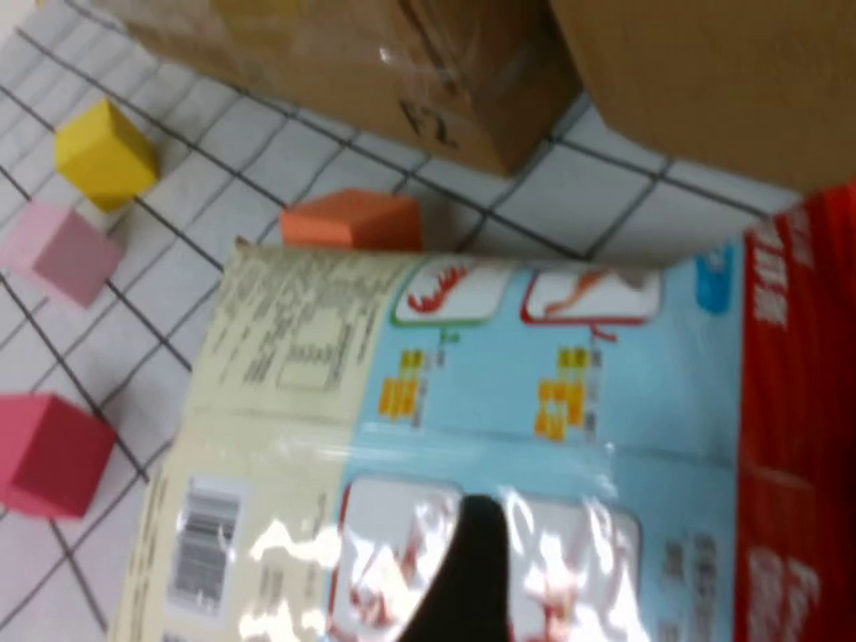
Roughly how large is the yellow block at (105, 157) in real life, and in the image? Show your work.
Actual span ≈ 5.1 cm
Endpoints: (70, 122), (141, 193)
Apparent span = √((141 − 70)² + (193 − 122)²) = 100 px
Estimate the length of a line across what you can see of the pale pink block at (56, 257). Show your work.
Actual span ≈ 3.4 cm
Endpoints: (43, 283), (80, 215)
Apparent span = √((80 − 43)² + (283 − 215)²) = 77 px
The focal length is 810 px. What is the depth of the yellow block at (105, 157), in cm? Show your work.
Depth = focal length × actual span / apparent span = 810 × 5.1 / 100 = 41.3 cm
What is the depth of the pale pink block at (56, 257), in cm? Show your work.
Depth = focal length × actual span / apparent span = 810 × 3.4 / 77 = 35.8 cm
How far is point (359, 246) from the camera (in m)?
0.257
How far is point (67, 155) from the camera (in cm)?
38.6
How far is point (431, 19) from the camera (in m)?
0.238
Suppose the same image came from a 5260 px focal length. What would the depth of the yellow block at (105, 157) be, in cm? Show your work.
Depth = focal length × actual span / apparent span = 5260 × 5.1 / 100 = 268.3 cm
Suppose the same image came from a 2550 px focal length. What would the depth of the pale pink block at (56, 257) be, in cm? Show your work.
Depth = focal length × actual span / apparent span = 2550 × 3.4 / 77 = 112.6 cm
